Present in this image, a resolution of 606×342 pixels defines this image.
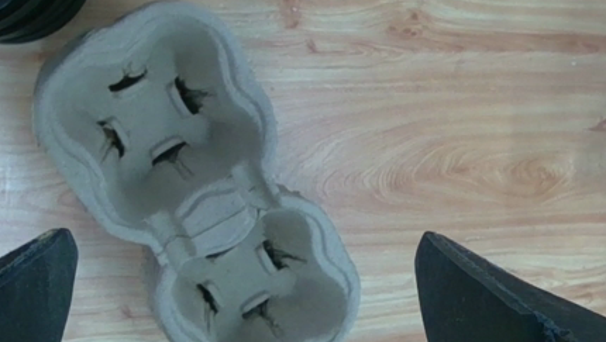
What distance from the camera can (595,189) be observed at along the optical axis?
0.517 metres

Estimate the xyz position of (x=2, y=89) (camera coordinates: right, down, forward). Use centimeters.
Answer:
(-17.1, -4.6, 33.0)

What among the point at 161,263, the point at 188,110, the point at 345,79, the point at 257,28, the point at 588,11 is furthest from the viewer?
the point at 588,11

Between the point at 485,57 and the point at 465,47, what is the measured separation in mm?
19

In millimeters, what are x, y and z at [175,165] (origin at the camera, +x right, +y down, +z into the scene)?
(-69, -3, 321)

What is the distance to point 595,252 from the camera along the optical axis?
52.9 centimetres

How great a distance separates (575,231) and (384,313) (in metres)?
0.181

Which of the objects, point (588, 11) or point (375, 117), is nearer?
point (375, 117)

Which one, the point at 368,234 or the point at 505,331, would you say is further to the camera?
the point at 368,234

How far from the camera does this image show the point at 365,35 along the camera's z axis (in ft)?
1.351

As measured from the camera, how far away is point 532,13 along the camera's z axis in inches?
18.17

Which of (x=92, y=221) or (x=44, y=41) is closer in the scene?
(x=44, y=41)

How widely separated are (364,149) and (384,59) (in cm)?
6.3

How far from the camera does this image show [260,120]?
0.997ft

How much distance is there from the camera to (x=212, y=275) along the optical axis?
351 millimetres

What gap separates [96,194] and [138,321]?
13.9 cm

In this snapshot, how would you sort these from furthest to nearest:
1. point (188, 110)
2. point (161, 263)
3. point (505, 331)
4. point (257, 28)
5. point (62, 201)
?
1. point (257, 28)
2. point (62, 201)
3. point (188, 110)
4. point (161, 263)
5. point (505, 331)

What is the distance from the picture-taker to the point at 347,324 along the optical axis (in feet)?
1.136

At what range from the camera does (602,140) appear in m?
0.510

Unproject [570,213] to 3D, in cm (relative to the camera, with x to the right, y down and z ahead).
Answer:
(21.4, 3.4, 51.0)

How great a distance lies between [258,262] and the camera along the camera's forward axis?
14.22 inches

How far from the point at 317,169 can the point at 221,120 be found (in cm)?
11.0

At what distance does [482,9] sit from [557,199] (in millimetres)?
167
